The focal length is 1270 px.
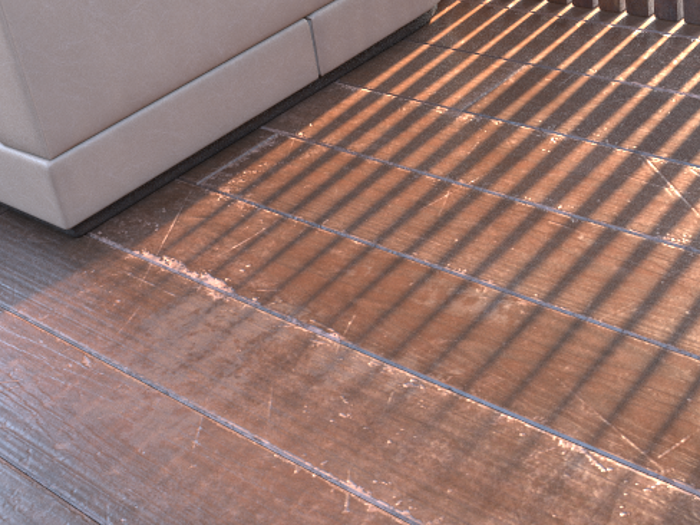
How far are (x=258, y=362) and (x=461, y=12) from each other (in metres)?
1.84

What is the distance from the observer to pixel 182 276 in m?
3.03

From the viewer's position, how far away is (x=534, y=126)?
11.1ft

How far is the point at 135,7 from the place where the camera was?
3160 millimetres

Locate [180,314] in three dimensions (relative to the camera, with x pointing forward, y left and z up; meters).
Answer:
(2.88, 0.39, -0.12)

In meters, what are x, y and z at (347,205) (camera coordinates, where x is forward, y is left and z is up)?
(3.18, 0.01, 0.14)

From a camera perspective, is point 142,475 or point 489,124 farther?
point 489,124

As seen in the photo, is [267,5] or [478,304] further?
[267,5]

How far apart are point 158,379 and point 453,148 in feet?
3.56

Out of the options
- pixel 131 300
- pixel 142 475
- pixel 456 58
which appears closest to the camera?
pixel 142 475

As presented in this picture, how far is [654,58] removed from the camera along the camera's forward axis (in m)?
3.60

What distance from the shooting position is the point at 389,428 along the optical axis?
2.45 metres

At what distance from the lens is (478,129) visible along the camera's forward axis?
11.2 feet

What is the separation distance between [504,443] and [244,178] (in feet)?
4.25

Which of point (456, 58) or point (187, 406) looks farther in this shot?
point (456, 58)

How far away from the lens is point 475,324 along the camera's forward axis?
105 inches

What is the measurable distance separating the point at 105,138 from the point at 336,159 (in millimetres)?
619

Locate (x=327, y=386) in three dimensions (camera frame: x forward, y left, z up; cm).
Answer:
(258, 5, -25)

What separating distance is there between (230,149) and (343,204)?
0.51 m

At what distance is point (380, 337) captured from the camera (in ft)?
8.83

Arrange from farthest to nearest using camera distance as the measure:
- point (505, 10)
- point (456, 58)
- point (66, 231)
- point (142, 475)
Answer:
point (505, 10) → point (456, 58) → point (66, 231) → point (142, 475)

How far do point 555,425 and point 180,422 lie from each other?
0.74 m

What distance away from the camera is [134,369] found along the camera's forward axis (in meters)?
2.74
